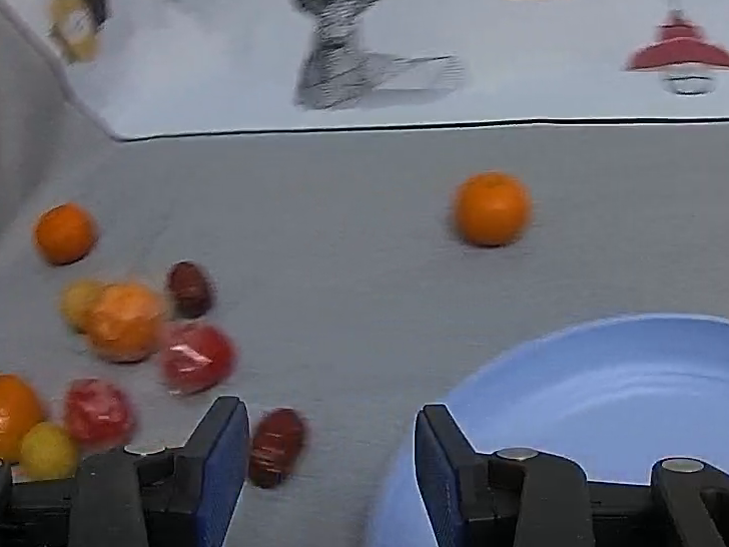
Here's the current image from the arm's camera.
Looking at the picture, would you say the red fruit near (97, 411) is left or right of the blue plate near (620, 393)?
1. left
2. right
1

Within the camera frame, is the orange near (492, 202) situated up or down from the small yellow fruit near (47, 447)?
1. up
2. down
1

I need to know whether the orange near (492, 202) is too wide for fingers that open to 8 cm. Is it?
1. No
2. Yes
1

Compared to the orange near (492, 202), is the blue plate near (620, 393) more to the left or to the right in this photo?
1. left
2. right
2

